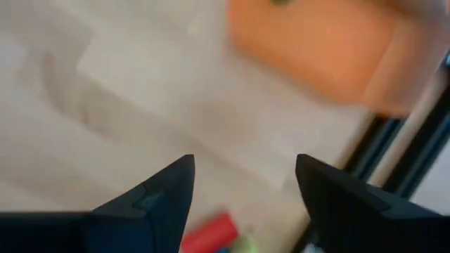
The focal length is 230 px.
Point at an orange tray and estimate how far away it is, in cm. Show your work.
Location: (316, 49)
Endpoints: (257, 58), (443, 58)
Size in pixels = 443 - 257 = 186 px
Physical size ~ 18.2 cm
Depth = focal length * physical size / size in pixels = 230 * 18.2 / 186 = 22.5 cm
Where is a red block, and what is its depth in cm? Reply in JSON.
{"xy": [207, 235], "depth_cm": 23.4}
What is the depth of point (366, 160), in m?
0.25
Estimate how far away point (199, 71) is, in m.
0.24
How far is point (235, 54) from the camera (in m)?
0.24
